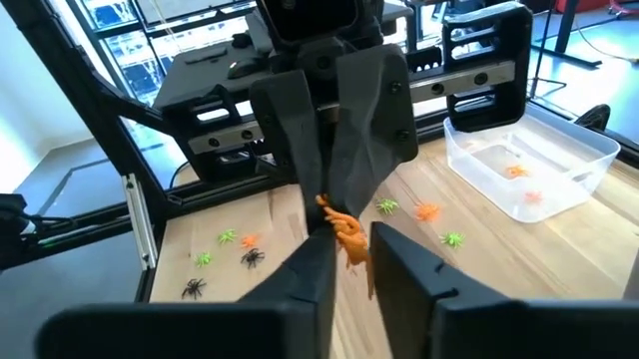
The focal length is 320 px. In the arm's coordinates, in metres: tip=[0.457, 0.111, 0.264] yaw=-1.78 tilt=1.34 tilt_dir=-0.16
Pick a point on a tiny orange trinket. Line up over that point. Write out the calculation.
Tiny orange trinket: at (345, 230)
Where the gripper would land: (356, 234)
Gap right in the image ≈ -0.003 m
Gap up in the image ≈ -0.007 m
Image right, in the arm's axes = (cos(yaw), sin(yaw)) = (cos(-1.78), sin(-1.78)) = (-0.208, -0.978)
Image up, in the arm's axes = (-sin(yaw), cos(yaw)) = (0.978, -0.208)
Move = gap right × image right + gap up × image up = -0.003 × (-0.208, -0.978) + (-0.007) × (0.978, -0.208) = (-0.006, 0.004) m
Goal = tip + move = (0.457, 0.111) + (-0.006, 0.004) = (0.451, 0.115) m
Distance to move = √((-0.006)² + 0.004²) = 0.007 m
Lined up to begin with (within 0.02 m)? 0.007 < 0.02, so yes
